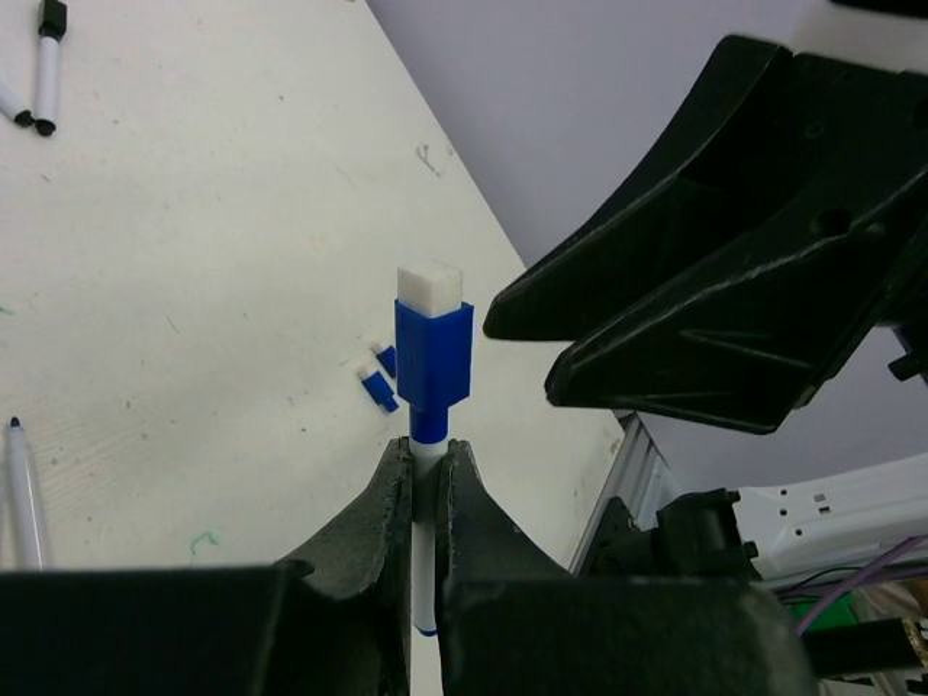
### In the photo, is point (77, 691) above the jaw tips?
No

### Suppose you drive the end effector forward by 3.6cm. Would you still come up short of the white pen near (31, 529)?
No

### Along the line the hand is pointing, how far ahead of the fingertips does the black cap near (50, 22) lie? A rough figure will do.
30cm

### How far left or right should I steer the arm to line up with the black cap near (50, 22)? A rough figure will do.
25cm to the left

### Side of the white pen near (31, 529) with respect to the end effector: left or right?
Left

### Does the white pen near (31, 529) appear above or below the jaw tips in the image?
Below

